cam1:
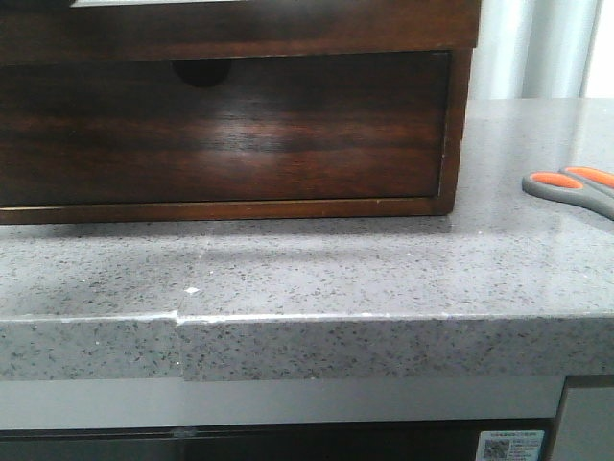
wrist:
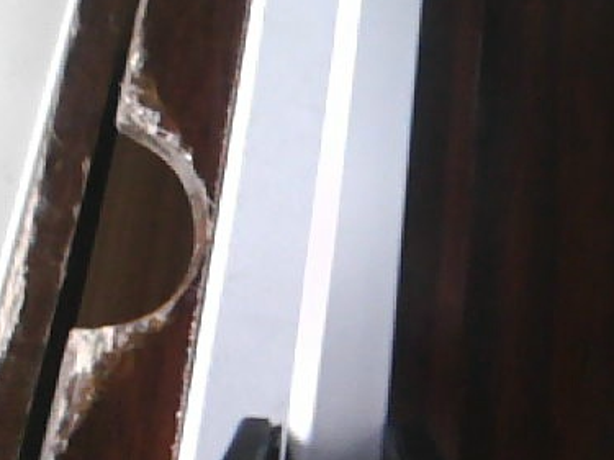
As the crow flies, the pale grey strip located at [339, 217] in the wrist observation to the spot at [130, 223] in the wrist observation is 118 millimeters.
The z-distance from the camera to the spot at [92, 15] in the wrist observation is 225 millimeters.
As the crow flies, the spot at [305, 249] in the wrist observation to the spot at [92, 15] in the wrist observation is 112 millimeters.
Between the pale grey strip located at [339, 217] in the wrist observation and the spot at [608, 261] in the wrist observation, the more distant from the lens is the spot at [608, 261] in the wrist observation.
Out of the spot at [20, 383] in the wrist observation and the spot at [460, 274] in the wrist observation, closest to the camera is the spot at [20, 383] in the wrist observation.
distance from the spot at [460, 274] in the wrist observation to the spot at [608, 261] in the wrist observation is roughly 60 millimeters
